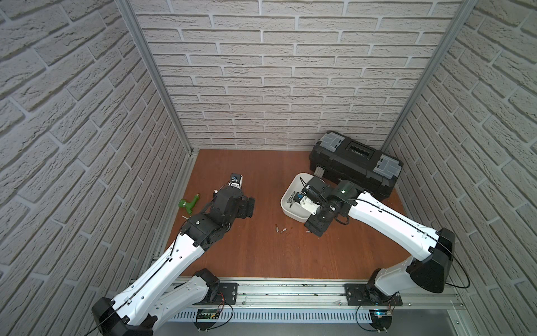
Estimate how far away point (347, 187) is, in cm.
54.5
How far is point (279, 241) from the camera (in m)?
0.881
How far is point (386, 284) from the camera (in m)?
0.608
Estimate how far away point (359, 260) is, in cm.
83.7
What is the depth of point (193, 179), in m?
1.098
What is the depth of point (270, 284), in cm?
78.5
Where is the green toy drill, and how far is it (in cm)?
(189, 205), 97.1 cm
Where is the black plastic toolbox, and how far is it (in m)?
(379, 172), 0.901 m
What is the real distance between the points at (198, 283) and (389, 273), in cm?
57.1
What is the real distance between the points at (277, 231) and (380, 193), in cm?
49.4
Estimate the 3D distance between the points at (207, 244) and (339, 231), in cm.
62.5
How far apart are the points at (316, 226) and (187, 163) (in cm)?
90.1
